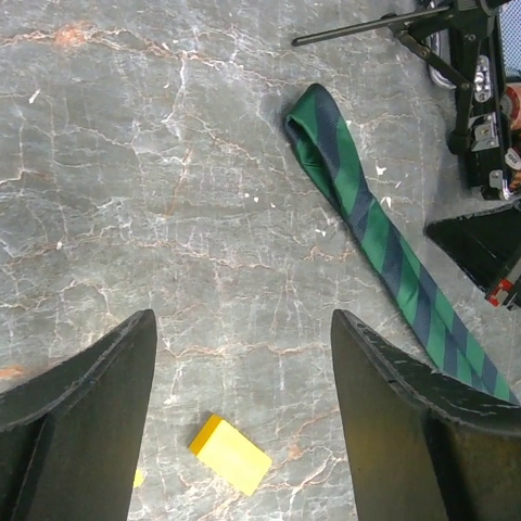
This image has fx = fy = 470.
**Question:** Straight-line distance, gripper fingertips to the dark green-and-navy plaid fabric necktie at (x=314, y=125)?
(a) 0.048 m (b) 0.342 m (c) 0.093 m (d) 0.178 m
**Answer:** d

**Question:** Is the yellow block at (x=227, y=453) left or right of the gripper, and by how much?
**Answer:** left by 0.011 m

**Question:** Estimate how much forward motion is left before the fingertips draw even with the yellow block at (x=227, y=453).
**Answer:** 0.008 m

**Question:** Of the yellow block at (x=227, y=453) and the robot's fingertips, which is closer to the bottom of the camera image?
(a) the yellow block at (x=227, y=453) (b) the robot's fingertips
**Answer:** a

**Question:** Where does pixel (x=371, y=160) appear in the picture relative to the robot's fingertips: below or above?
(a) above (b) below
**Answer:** a

